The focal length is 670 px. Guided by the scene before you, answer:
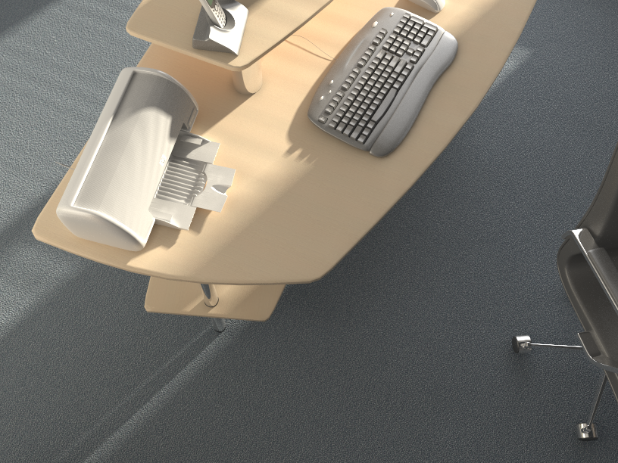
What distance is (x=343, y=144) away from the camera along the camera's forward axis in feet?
5.78

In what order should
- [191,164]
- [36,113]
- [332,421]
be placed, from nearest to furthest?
[191,164] → [332,421] → [36,113]

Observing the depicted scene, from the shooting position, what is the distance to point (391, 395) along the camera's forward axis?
222cm

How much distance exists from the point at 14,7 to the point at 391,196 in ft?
6.89

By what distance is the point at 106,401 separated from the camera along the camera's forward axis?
86.0 inches

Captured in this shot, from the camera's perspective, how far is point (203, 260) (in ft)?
5.30

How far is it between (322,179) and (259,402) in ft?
2.84

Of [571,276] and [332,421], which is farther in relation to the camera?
[332,421]

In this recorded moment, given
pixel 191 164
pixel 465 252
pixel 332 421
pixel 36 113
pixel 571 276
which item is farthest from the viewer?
pixel 36 113

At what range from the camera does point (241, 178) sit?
1.71m

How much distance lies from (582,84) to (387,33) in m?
1.25

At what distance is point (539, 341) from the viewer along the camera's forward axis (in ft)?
7.58

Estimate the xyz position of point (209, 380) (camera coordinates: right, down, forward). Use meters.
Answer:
(-0.33, 0.50, 2.22)

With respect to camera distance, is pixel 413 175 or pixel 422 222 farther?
pixel 422 222

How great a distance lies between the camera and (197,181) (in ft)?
5.58

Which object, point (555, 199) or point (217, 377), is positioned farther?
point (555, 199)

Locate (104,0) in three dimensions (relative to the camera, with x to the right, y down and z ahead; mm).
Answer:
(-895, -1014, 2901)

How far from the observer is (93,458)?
2.11m

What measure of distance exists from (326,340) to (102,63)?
149 cm

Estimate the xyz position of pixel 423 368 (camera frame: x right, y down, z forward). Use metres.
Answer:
(0.38, 0.46, 2.26)

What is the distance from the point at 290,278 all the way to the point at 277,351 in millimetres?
733

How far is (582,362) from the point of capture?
229 centimetres

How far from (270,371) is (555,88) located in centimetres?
162
